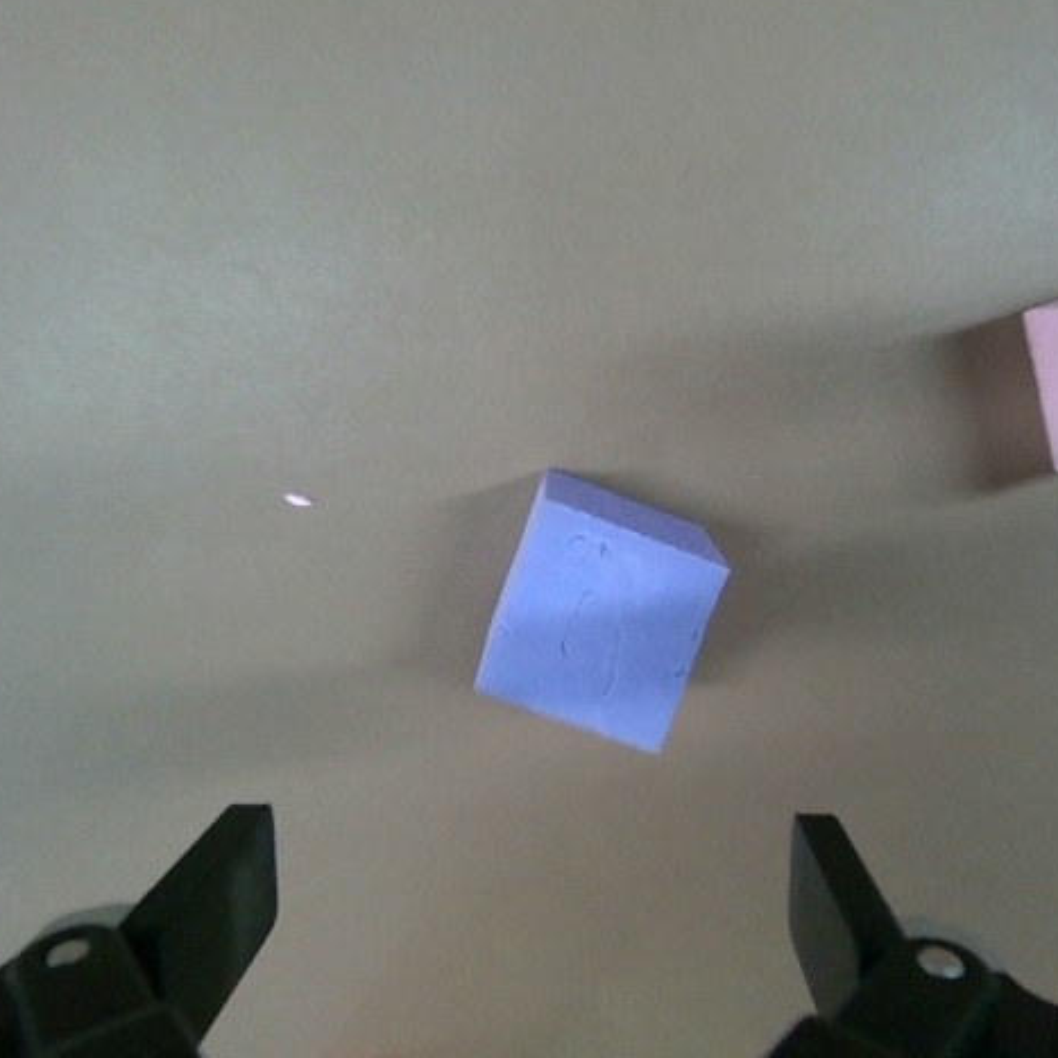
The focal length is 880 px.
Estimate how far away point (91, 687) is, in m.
0.318
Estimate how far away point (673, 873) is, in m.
0.339
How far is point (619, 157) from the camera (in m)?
0.286
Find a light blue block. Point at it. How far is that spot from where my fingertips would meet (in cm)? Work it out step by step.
Where the fingertips would meet: at (534, 856), depth ~ 16.4 cm
Light blue block: at (610, 594), depth ~ 25.2 cm
Ahead = object depth - fingertip depth = 25.2 - 16.4 = 8.8 cm
Right of the fingertips ~ 1.6 cm
Down from the fingertips ~ -4.2 cm
Total distance = sqrt(ahead**2 + right**2 + down**2) = sqrt(8.8**2 + 1.6**2 + (-4.2)**2) = 9.9 cm
